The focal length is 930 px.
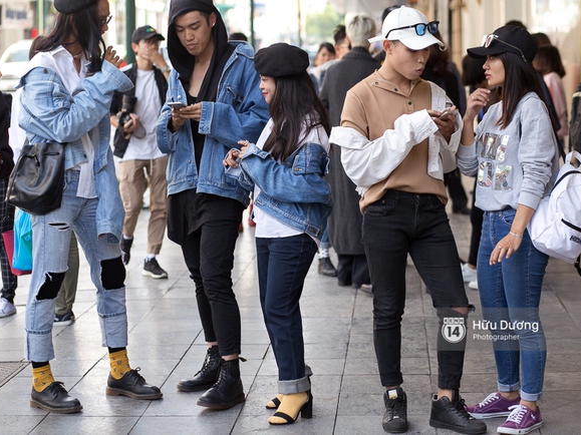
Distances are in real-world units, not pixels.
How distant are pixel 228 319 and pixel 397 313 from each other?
900 millimetres

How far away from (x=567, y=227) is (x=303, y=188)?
118 centimetres

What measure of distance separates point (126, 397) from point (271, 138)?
5.38ft

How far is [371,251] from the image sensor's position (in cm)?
425

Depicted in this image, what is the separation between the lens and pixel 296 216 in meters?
4.31

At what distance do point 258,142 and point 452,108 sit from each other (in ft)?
3.16

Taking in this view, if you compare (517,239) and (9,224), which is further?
(9,224)

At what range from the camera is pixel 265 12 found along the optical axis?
42.3 meters

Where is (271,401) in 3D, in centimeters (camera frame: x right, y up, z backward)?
(-10, -93, -467)

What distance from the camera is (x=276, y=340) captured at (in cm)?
442

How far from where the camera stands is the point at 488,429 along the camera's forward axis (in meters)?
4.32

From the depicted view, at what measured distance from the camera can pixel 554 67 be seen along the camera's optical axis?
27.4 ft

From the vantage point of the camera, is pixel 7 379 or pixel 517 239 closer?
pixel 517 239

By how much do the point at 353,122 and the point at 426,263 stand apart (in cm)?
72

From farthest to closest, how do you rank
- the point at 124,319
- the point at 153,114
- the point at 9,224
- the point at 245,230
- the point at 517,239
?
the point at 245,230, the point at 153,114, the point at 9,224, the point at 124,319, the point at 517,239

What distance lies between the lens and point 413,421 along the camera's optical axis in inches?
174

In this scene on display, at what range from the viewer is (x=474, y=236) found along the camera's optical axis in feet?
24.7

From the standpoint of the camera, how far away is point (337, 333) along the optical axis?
6.13 meters

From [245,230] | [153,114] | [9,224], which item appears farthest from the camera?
[245,230]

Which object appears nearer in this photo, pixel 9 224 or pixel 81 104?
pixel 81 104

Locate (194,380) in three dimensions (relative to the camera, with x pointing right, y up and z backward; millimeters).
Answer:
(-516, -873, -4960)

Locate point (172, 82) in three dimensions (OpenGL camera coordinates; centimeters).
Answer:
(-62, 71, -487)

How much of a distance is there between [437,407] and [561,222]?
3.39 feet
